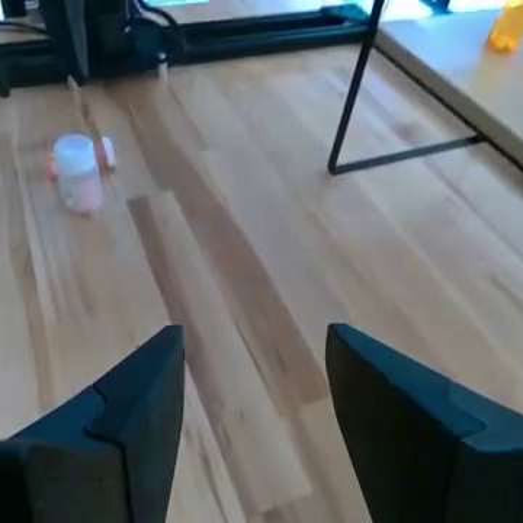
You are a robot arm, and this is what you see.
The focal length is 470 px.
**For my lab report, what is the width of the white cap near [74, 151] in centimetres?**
3.2 centimeters

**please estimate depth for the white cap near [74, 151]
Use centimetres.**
37.9 centimeters

